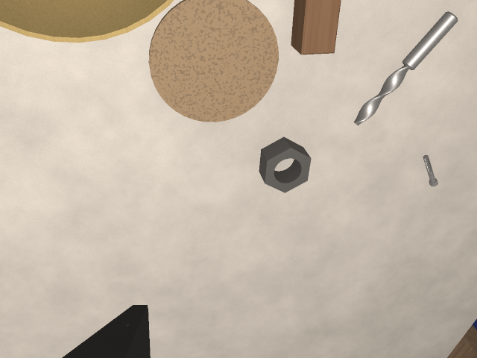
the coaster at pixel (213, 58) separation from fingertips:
0.264 m
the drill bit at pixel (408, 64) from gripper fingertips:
0.307 m
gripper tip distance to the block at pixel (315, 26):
0.254 m
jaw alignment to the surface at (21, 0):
0.160 m to the left and 0.106 m up
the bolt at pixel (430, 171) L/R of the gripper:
right
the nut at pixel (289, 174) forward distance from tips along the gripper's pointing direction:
0.292 m
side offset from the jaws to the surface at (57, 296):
0.197 m to the left
